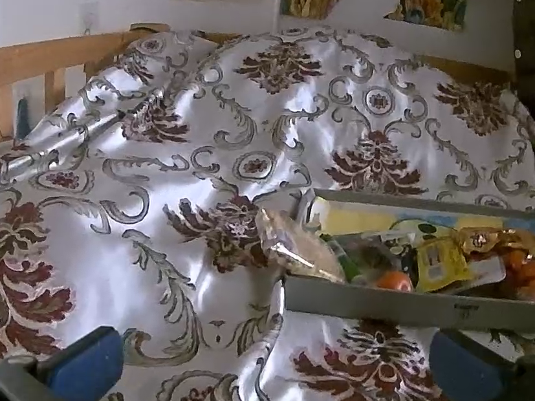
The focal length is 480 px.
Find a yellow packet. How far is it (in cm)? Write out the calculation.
Location: (441, 261)
Edges: (417, 270), (463, 255)
Span in pixels = √((463 − 417)² + (270 − 255)²) = 48 px
Real span ≈ 5.0 cm
Depth = focal length × real span ÷ span in pixels = 480 × 5.0 ÷ 48 = 50.0 cm
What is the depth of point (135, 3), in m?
1.25
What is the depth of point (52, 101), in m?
0.78
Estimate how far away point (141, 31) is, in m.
1.16
